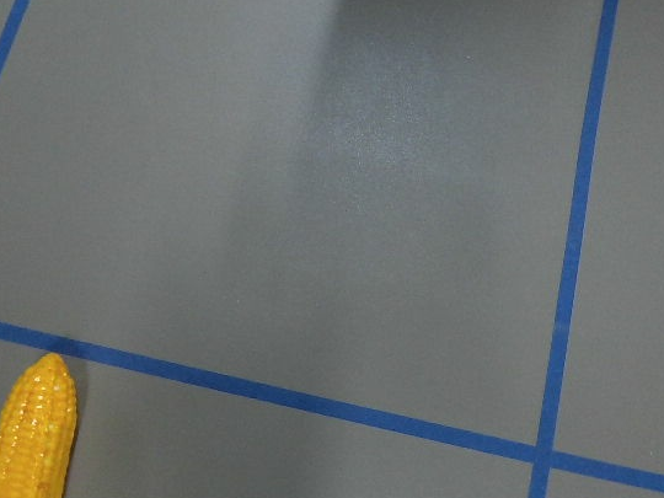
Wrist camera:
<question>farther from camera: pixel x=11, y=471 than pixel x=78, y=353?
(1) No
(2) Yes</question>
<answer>1</answer>
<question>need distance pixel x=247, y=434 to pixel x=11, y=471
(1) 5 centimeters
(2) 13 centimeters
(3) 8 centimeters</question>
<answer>2</answer>
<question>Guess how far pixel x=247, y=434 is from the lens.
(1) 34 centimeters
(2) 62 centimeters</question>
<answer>1</answer>
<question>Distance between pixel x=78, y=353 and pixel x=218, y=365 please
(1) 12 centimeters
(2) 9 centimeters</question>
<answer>2</answer>
